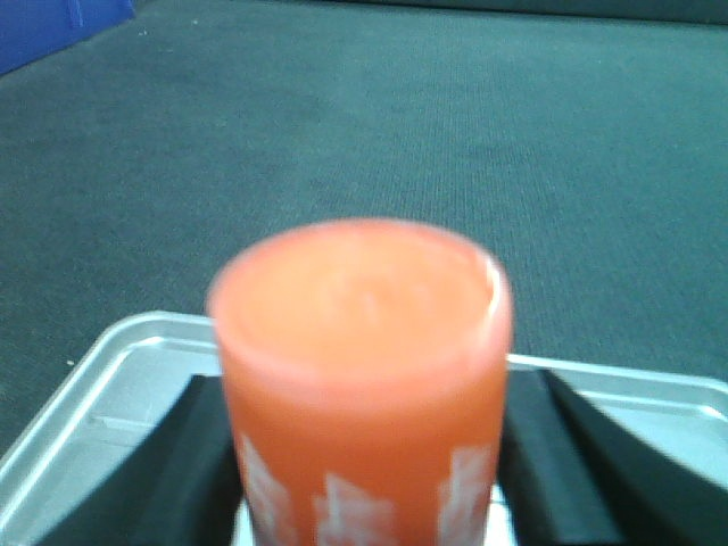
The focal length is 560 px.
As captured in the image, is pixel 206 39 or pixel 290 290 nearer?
pixel 290 290

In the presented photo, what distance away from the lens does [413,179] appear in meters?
0.333

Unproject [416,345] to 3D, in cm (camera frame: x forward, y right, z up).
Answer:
(7.5, 0.7, -1.2)

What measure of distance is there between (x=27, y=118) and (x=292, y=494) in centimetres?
39.6

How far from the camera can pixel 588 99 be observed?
478 mm

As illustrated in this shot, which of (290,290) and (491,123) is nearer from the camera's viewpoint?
(290,290)

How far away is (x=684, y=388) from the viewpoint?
7.79 inches

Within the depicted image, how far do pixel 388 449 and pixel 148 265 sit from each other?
0.661 ft

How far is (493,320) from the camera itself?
0.078 metres

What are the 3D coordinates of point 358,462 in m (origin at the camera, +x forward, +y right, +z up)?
(0.072, -0.001, -0.027)

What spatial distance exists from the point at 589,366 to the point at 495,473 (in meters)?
0.136

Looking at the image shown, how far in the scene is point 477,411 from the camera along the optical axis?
2.96 inches

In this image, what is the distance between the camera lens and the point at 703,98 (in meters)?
0.497

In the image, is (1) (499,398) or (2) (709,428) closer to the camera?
(1) (499,398)

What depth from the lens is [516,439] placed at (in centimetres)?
8.9

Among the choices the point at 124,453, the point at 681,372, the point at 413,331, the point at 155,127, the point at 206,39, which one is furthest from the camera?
the point at 206,39

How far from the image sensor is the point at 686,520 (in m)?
0.062

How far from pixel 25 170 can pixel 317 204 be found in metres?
0.168

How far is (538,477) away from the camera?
0.265ft

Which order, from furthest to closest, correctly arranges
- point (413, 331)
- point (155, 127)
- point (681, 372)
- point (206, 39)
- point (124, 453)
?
point (206, 39) > point (155, 127) > point (681, 372) > point (124, 453) > point (413, 331)

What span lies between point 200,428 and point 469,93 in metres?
0.437

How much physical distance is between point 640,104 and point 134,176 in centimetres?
40.1

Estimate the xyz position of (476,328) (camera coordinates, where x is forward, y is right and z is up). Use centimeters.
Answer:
(7.7, 1.5, -1.0)
